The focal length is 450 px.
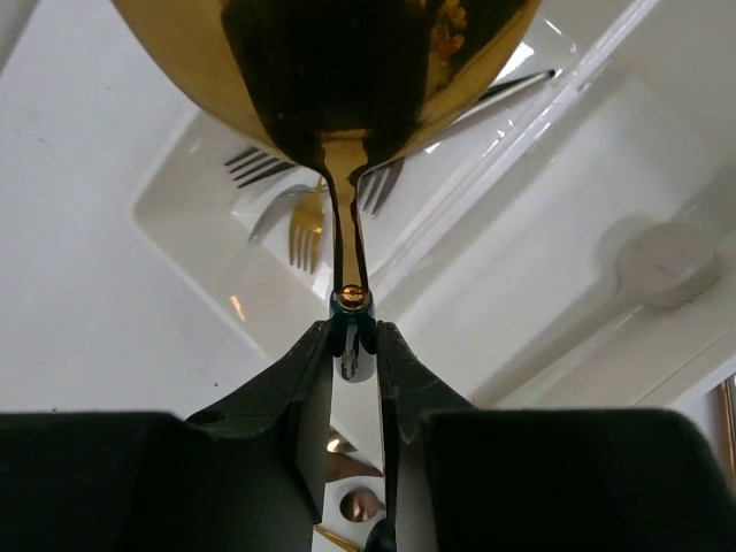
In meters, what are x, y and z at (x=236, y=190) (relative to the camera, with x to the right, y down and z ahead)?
(-0.098, -0.067, 0.327)

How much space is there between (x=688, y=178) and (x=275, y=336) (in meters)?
0.26

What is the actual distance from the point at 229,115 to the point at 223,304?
0.583 ft

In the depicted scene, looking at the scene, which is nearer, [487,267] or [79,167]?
[487,267]

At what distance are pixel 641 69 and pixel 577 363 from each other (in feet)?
0.61

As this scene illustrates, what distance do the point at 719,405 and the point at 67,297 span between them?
50.7cm

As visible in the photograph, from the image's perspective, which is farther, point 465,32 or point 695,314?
point 695,314

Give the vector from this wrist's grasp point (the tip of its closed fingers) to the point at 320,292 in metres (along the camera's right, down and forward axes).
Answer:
(-0.032, -0.009, 0.184)

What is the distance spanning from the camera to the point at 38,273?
0.40 meters

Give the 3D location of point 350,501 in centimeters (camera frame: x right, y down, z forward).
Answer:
(-1.6, 17.0, 34.7)

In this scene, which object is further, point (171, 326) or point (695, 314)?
point (171, 326)

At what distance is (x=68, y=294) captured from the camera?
394 millimetres

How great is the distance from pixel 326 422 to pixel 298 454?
0.04 m

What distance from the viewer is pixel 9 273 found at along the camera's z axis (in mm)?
407

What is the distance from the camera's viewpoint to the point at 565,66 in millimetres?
272

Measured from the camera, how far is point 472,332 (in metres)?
0.31

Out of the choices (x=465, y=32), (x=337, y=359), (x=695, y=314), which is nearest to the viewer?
(x=465, y=32)

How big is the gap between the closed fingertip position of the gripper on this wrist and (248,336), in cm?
12.1

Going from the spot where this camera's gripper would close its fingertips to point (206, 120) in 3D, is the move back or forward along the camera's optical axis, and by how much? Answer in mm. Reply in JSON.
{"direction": "forward", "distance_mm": 98}

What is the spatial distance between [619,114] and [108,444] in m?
0.31

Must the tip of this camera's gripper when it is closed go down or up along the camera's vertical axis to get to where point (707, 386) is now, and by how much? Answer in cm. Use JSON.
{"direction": "down", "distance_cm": 3.1}

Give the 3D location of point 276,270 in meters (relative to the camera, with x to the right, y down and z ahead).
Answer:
(-0.069, -0.008, 0.327)

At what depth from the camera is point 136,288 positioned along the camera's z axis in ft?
1.23

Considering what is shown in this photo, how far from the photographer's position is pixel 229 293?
10.56 inches

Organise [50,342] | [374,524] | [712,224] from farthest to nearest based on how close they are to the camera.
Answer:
1. [50,342]
2. [374,524]
3. [712,224]

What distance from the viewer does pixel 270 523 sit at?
0.07 metres

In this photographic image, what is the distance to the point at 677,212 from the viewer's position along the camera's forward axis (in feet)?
0.89
